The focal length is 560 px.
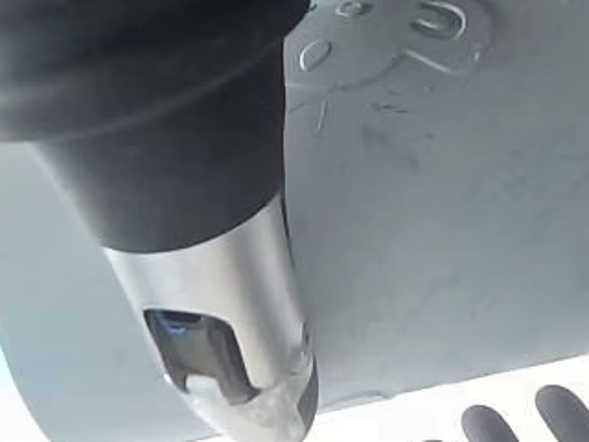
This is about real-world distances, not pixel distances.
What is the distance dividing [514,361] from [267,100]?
0.071 m

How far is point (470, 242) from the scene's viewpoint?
98mm

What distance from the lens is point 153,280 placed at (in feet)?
0.237

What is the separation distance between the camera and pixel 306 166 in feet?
0.311

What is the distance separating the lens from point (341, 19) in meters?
0.106

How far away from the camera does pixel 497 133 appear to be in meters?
0.098

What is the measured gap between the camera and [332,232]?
9.6 centimetres

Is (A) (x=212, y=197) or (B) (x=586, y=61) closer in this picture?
(A) (x=212, y=197)

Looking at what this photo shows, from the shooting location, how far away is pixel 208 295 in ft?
0.243

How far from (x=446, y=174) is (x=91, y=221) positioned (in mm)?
59

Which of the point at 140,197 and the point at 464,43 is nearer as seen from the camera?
the point at 140,197

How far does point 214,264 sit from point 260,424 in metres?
0.030

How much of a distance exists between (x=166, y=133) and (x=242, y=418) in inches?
1.84

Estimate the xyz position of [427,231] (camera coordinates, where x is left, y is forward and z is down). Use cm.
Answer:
(-2.3, 9.7, 0.2)

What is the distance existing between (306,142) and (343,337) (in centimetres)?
3.5

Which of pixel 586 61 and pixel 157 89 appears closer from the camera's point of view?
pixel 157 89

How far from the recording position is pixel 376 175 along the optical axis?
3.75 inches

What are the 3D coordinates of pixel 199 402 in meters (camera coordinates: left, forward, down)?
(0.014, 0.083, 0.027)

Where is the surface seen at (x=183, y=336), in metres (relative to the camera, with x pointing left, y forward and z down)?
(0.015, 0.077, 0.016)

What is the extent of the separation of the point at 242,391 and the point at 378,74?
0.189ft

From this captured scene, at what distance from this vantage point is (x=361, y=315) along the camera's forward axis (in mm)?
99
